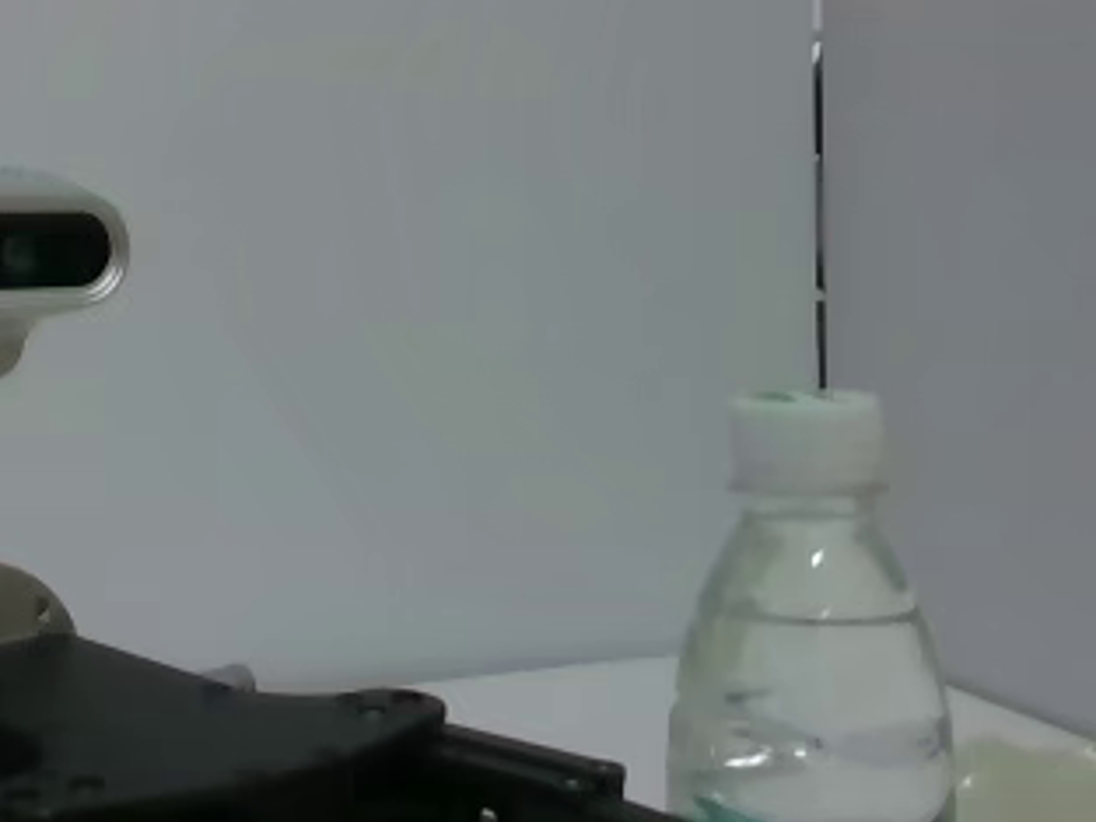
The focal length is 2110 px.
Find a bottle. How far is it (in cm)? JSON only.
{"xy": [810, 753], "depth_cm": 43.4}
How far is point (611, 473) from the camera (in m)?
0.969
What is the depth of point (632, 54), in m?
0.954
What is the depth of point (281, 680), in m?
0.920
